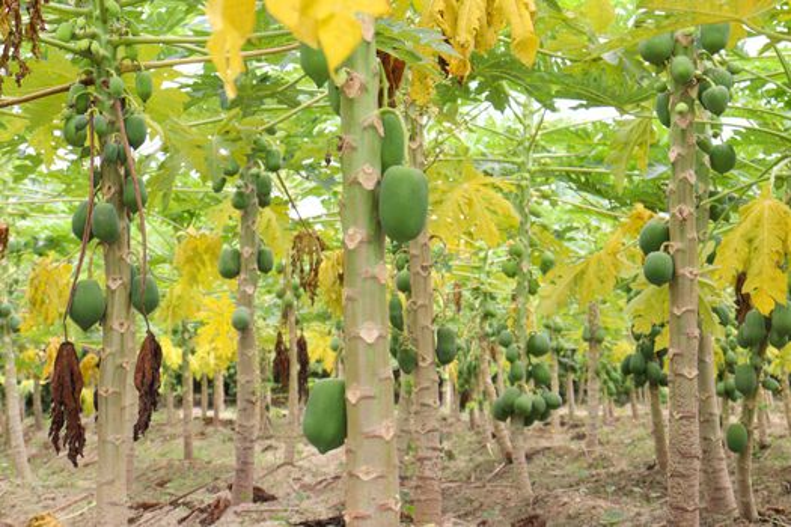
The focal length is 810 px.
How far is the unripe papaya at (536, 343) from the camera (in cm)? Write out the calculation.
Edges: (538, 332), (538, 357)
Physical span ~ 19.3 cm
Apparent span = 357 - 332 = 25 px
Depth = focal length * physical span / apparent span = 810 * 19.3 / 25 = 625.3 cm
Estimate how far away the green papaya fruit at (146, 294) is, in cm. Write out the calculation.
Edges: (146, 274), (146, 315)
Physical span ~ 15.3 cm
Apparent span = 315 - 274 = 41 px
Depth = focal length * physical span / apparent span = 810 * 15.3 / 41 = 302.3 cm
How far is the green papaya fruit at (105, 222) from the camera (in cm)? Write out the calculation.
Edges: (105, 202), (105, 243)
Physical span ~ 14.9 cm
Apparent span = 243 - 202 = 41 px
Depth = focal length * physical span / apparent span = 810 * 14.9 / 41 = 294.4 cm
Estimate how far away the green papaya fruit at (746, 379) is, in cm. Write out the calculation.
Edges: (746, 363), (745, 396)
Physical span ~ 19.3 cm
Apparent span = sqrt((746 - 745)**2 + (396 - 363)**2) = 33 px
Depth = focal length * physical span / apparent span = 810 * 19.3 / 33 = 473.7 cm
